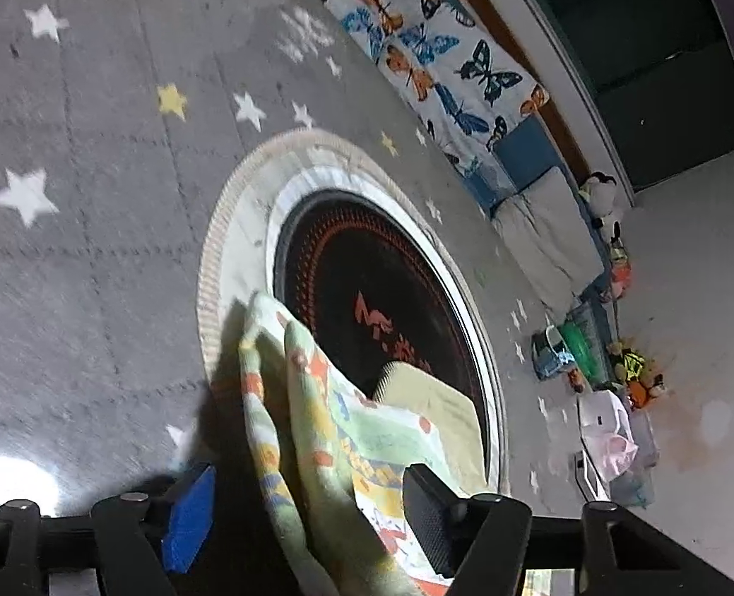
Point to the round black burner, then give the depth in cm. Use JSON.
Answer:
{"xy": [379, 289], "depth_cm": 34.2}

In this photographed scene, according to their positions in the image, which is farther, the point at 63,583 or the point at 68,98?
the point at 68,98

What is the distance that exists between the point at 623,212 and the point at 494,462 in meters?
3.087

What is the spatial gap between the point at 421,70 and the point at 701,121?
210.1 cm

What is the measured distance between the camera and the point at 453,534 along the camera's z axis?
0.107 m

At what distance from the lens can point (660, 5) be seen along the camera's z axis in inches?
88.15

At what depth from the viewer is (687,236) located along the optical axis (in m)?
2.562

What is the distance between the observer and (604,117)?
9.049 feet

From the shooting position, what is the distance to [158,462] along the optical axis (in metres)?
0.157

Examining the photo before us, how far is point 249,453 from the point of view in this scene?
0.631 feet

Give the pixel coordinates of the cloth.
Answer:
[344,452]

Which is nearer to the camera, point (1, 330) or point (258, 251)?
point (1, 330)

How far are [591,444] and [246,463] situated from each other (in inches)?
24.90

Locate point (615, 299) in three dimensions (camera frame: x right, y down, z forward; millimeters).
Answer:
(1312, -19, 2549)

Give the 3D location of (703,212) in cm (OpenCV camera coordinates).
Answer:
(196.9, -54.1, 258.3)

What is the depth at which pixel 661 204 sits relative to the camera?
2837mm

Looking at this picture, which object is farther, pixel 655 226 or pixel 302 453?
pixel 655 226

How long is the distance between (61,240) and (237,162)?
12.0cm

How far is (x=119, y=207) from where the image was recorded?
0.603 feet
